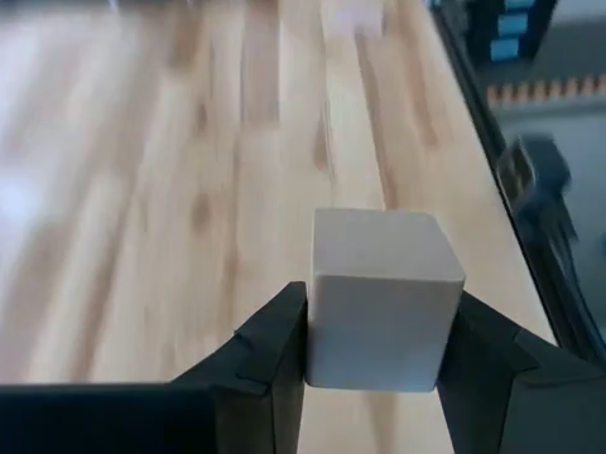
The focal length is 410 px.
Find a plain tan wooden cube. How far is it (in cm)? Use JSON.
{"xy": [379, 296], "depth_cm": 7.8}
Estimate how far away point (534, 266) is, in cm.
29.7
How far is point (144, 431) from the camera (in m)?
0.036
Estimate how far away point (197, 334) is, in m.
0.290
